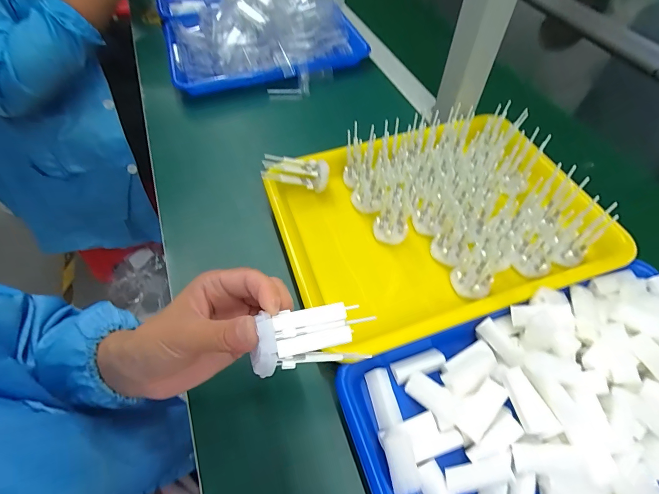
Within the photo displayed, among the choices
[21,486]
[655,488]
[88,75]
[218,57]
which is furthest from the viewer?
[88,75]

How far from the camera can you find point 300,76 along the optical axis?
1.954ft

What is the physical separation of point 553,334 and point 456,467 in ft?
0.43

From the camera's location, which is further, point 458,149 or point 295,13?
point 295,13

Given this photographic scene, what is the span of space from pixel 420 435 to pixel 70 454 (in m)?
0.24

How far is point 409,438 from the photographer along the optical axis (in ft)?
0.90

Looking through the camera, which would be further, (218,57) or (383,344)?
(218,57)

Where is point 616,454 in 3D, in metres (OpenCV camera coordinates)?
(0.214, 0.155, 0.262)

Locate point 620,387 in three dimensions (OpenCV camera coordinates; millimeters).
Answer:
(231, 112, 280)

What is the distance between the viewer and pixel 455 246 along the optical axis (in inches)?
14.47

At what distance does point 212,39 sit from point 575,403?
711mm

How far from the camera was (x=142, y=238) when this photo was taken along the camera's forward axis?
102.3cm

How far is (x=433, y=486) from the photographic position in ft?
0.85

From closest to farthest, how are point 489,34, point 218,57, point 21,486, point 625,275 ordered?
point 21,486, point 625,275, point 489,34, point 218,57

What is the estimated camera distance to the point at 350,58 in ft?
1.99

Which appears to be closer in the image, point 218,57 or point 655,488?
point 655,488

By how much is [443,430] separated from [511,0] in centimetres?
43.2

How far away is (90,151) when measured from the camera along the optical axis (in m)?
0.77

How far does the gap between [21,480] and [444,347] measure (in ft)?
1.02

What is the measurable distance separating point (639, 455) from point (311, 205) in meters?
0.36

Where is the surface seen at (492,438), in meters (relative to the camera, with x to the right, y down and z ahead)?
(0.125, 0.147, 0.270)

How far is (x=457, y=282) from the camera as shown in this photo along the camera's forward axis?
0.35 meters

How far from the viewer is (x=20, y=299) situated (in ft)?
1.00
